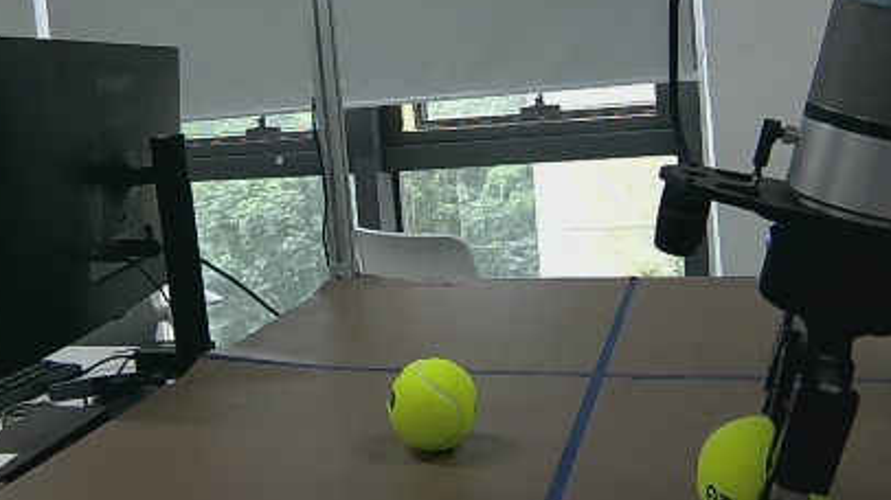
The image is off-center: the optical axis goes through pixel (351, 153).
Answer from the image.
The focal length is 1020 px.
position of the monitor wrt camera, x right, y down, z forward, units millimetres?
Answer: [-290, -5, 1090]
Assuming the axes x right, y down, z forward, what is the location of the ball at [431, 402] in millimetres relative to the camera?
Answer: [58, 181, 738]
